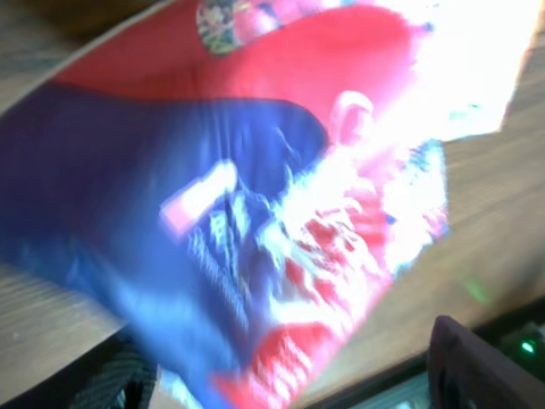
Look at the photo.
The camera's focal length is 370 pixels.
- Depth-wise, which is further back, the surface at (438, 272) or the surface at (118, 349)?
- the surface at (438, 272)
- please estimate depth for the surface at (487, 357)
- about 2.7 inches
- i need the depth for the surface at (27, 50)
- about 4.6 inches
